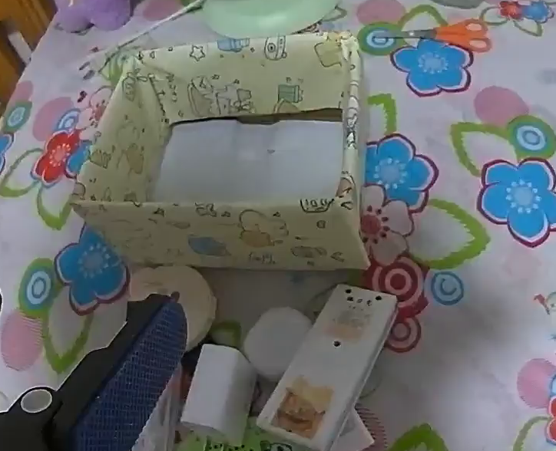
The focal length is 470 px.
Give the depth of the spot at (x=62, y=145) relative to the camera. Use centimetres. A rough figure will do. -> 49 centimetres
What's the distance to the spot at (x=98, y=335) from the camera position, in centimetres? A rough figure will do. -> 37 centimetres
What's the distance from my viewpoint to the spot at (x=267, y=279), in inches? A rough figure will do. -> 15 inches
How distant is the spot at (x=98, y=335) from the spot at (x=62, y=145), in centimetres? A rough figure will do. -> 23 centimetres
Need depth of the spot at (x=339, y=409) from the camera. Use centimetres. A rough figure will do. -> 26 centimetres
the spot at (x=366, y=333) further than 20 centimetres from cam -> Yes
